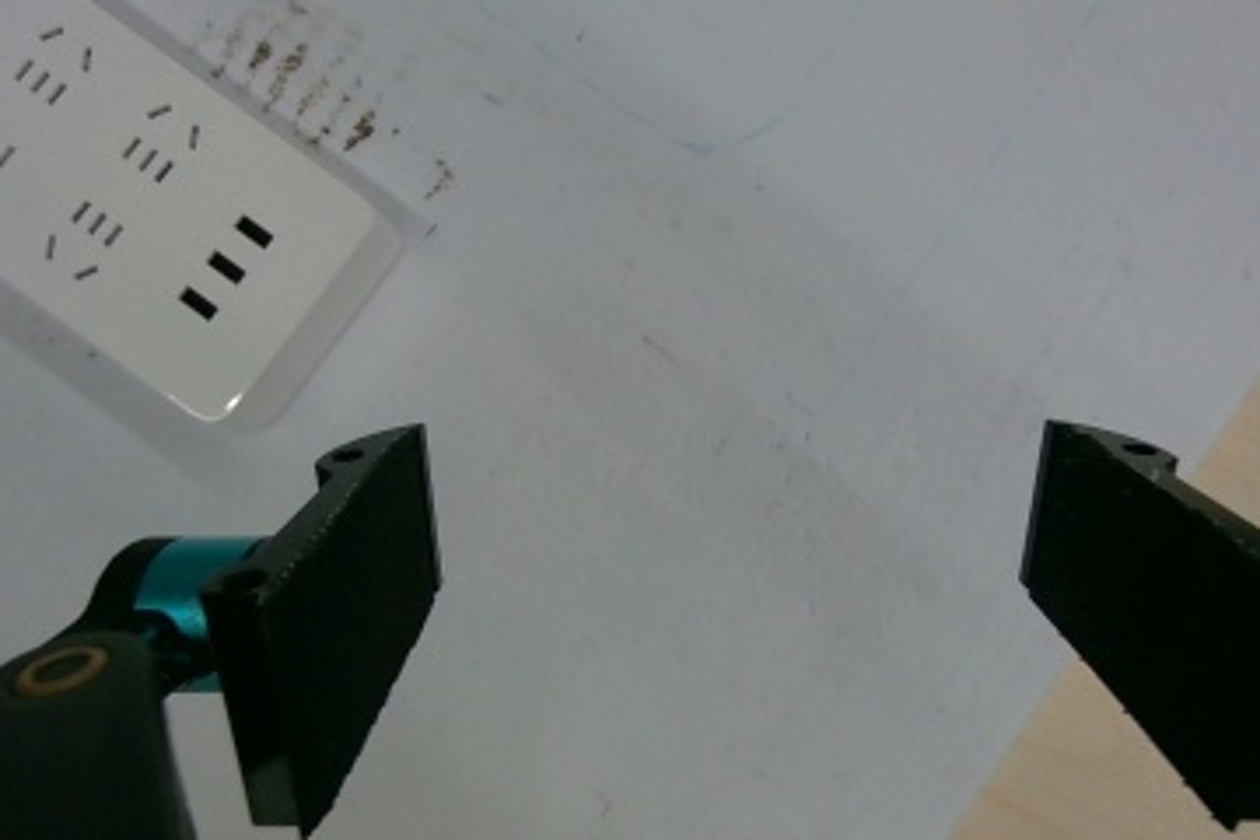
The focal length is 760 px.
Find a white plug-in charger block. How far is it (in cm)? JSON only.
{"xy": [103, 180], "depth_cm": 23.8}
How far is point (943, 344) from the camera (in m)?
0.27
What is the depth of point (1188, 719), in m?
0.08
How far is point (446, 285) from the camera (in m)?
0.27
